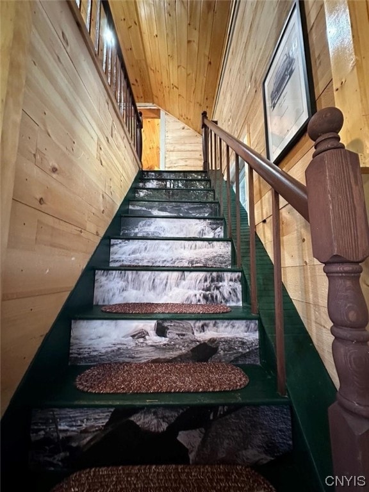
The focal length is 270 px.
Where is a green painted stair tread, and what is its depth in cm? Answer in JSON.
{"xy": [77, 398], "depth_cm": 90.3}
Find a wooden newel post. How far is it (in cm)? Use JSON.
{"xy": [205, 142], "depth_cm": 351.8}
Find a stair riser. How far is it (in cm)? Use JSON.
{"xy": [157, 436], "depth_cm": 89.2}
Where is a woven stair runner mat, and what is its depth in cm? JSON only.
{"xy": [161, 377], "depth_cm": 102.0}
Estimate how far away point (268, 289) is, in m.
1.342
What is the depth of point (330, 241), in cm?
62.9
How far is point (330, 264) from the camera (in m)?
0.641
